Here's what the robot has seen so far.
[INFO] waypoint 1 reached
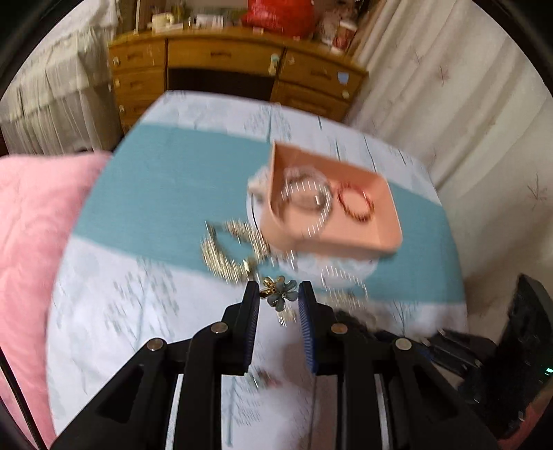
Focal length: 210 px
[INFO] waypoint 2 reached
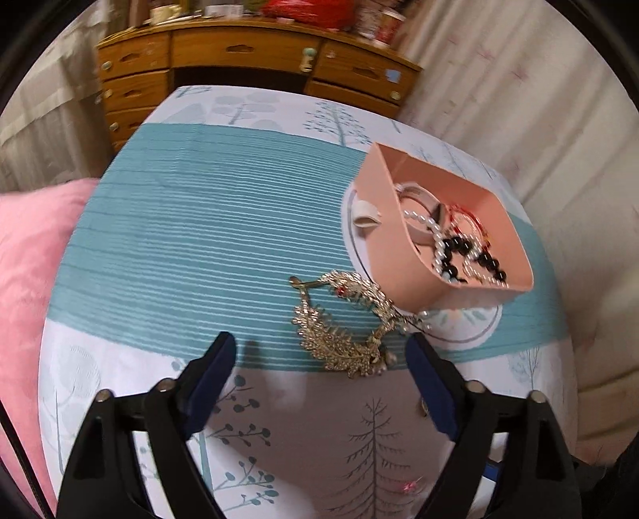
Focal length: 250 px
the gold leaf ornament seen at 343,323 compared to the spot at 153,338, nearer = The spot at 153,338
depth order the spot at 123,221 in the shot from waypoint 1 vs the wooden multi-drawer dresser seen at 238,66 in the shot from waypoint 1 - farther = The wooden multi-drawer dresser seen at 238,66 in the shot from waypoint 1
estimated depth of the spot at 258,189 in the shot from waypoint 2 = 189 mm
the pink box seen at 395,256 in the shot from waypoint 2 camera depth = 153 mm
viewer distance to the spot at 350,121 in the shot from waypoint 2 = 292 mm
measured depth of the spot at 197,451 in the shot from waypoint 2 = 96 mm
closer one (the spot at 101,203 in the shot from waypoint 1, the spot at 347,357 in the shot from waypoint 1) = The spot at 347,357 in the shot from waypoint 1
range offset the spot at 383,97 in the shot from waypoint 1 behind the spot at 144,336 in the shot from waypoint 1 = 412 mm
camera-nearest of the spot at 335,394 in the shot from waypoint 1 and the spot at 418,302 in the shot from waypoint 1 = The spot at 335,394 in the shot from waypoint 1
